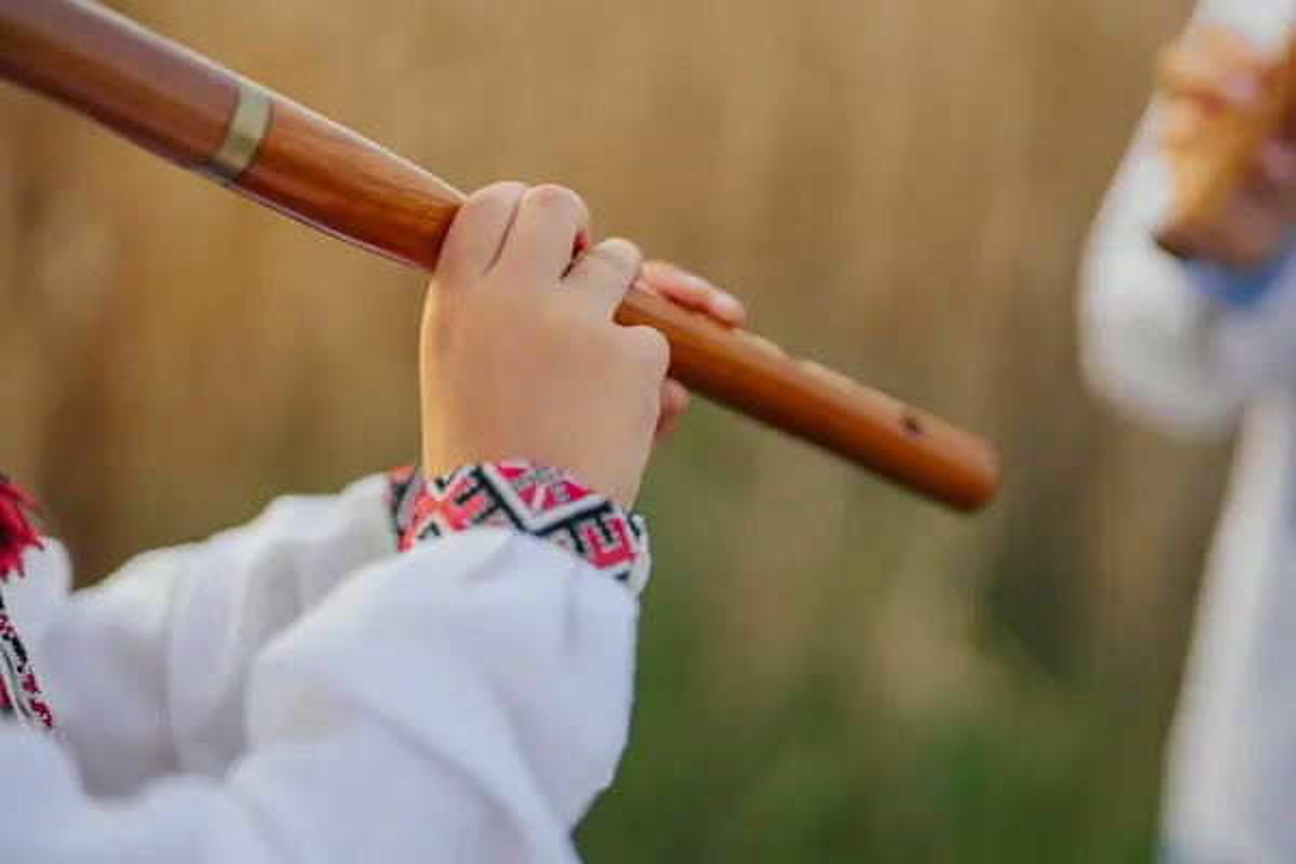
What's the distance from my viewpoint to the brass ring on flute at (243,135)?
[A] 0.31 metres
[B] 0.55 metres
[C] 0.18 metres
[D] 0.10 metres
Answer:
B
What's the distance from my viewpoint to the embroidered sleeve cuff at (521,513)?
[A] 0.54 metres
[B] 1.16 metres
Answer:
A
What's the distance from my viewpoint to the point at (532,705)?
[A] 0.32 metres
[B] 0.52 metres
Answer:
B
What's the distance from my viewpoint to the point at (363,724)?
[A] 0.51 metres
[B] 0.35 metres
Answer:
A
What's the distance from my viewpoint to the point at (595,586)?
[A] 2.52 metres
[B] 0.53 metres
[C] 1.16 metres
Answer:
B
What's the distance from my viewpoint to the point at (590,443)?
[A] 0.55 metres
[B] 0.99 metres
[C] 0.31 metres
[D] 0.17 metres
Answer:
A
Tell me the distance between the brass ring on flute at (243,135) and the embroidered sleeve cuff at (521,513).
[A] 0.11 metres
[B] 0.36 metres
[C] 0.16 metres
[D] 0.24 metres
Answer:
A
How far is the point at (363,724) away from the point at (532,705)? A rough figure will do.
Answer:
0.04 metres
